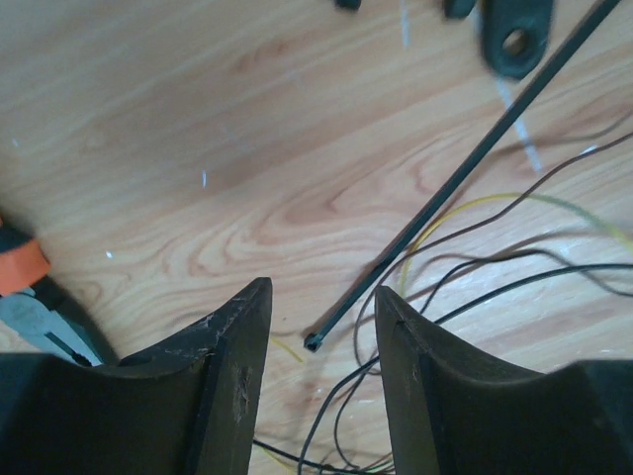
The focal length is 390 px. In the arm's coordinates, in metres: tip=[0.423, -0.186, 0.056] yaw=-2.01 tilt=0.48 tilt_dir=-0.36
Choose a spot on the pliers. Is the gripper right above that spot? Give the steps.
Pliers: pixel (45, 316)
Spot straight below the gripper: (325, 249)
Offset right in the image ≈ -0.134 m
Offset up in the image ≈ -0.032 m
Image right, in the arm's axes = (cos(yaw), sin(yaw)) = (cos(-2.01), sin(-2.01)) = (-0.425, -0.905)
Image up, in the arm's axes = (-sin(yaw), cos(yaw)) = (0.905, -0.425)
Move = offset right * image right + offset up * image up = -0.134 * (-0.425, -0.905) + (-0.032) * (0.905, -0.425) = (0.028, 0.135) m
Target = tip + move = (0.423, -0.186) + (0.028, 0.135) = (0.451, -0.051) m
Length of the move = sqrt(0.028^2 + 0.135^2) = 0.138 m
Lined up (within 0.02 m)? 0.138 >= 0.02, so no
